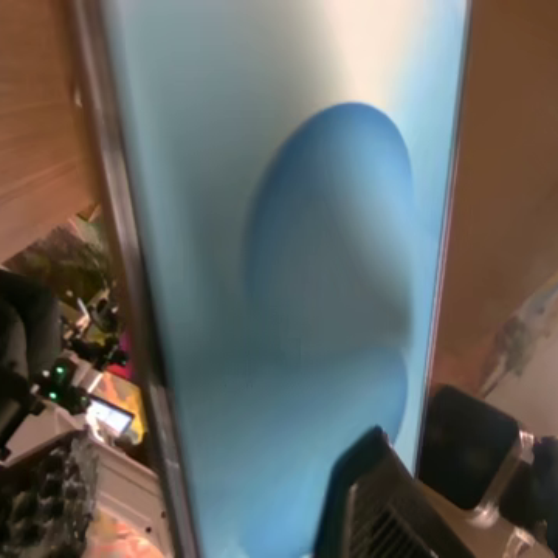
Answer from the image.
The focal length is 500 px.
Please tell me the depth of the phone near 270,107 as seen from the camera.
6.4 cm
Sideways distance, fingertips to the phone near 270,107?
left by 0.6 cm
